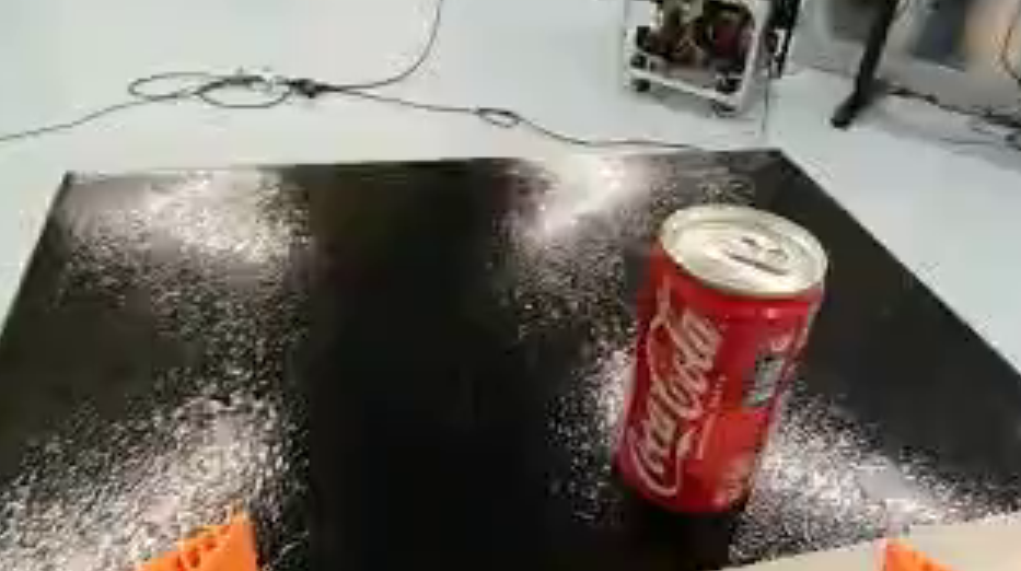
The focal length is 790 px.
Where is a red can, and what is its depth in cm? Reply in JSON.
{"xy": [720, 375], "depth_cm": 25.3}
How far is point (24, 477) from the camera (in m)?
0.304
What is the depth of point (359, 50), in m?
2.933
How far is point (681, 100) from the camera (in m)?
2.932
